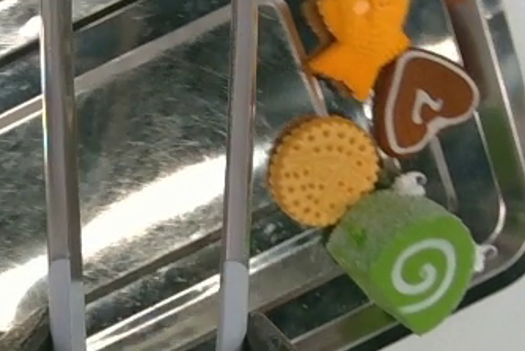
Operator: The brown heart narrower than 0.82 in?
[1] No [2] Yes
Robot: [1]
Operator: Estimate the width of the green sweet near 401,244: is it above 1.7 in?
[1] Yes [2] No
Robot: [1]
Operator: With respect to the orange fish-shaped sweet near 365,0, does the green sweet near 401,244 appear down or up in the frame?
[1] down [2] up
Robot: [1]
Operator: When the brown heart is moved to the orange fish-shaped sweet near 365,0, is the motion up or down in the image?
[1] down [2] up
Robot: [2]
